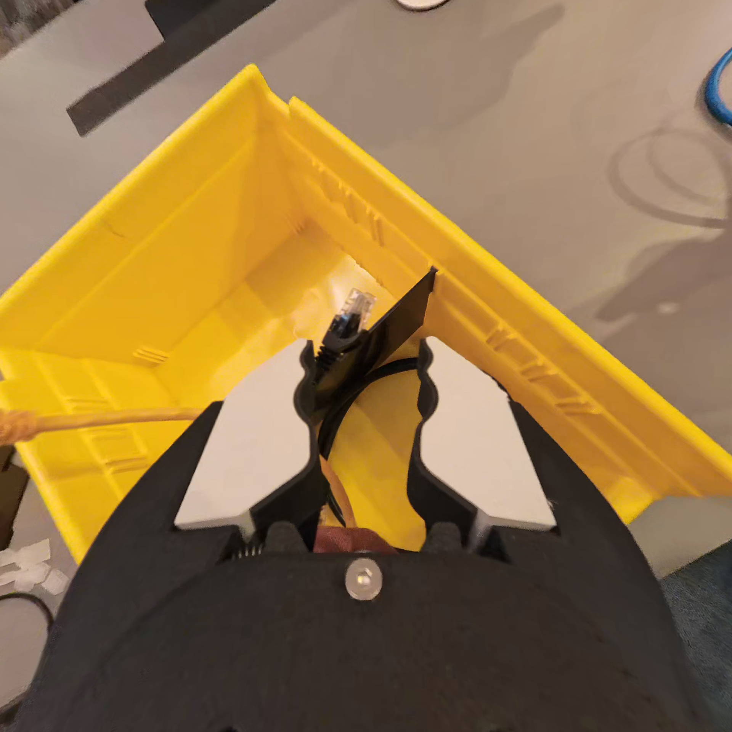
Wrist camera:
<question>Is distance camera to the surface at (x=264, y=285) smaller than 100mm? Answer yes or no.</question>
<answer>no</answer>
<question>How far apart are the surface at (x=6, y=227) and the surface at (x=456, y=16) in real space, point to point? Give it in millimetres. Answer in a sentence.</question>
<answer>The direct distance between the surface at (x=6, y=227) and the surface at (x=456, y=16) works out to 485mm.</answer>
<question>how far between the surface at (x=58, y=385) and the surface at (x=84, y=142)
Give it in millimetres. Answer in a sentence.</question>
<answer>From the surface at (x=58, y=385) to the surface at (x=84, y=142) it is 305mm.</answer>
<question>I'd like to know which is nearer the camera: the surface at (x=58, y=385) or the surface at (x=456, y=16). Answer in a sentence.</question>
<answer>Of the two, the surface at (x=58, y=385) and the surface at (x=456, y=16), the one nearest the camera is the surface at (x=58, y=385).</answer>
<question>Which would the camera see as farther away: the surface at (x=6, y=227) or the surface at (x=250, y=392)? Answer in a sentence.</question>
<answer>Of the surface at (x=6, y=227) and the surface at (x=250, y=392), the more distant from the viewpoint is the surface at (x=6, y=227).</answer>
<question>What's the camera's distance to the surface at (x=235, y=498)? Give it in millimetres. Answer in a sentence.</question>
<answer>From the viewpoint of this photo, the surface at (x=235, y=498) is 65mm away.</answer>
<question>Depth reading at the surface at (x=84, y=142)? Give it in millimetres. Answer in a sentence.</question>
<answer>As far as I can tell, the surface at (x=84, y=142) is 320mm from the camera.</answer>
